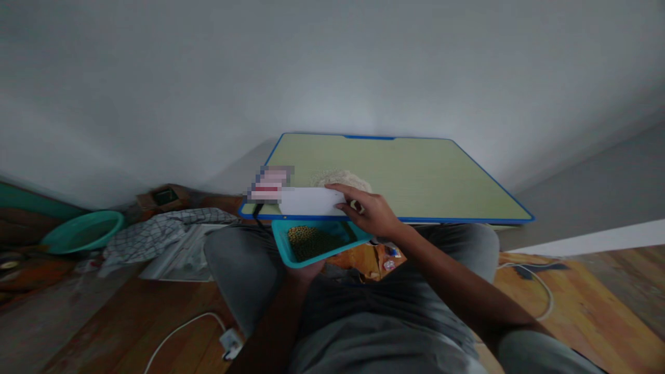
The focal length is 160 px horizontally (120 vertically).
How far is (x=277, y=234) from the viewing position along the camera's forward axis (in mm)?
325

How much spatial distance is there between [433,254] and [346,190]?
195 millimetres

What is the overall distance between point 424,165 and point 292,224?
0.56m

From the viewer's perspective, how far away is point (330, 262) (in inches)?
34.87

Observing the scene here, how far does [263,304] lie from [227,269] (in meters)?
0.13

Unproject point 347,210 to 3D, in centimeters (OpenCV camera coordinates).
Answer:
(1.5, 5.2, 28.8)

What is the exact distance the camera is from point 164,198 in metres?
0.96

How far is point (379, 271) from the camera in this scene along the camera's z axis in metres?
0.84

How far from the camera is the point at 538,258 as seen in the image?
2.934 ft

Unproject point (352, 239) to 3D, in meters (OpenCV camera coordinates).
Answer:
(0.034, 0.173, 0.414)

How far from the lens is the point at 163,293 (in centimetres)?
70.6

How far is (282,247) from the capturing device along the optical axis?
307mm

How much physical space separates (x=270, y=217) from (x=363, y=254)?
76.1 cm

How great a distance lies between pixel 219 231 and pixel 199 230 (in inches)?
22.34

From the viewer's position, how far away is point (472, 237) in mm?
442

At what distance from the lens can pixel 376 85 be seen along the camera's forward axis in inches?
20.97

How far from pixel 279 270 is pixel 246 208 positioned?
0.21m

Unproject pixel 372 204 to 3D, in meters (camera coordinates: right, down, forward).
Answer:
(0.051, 0.035, 0.251)
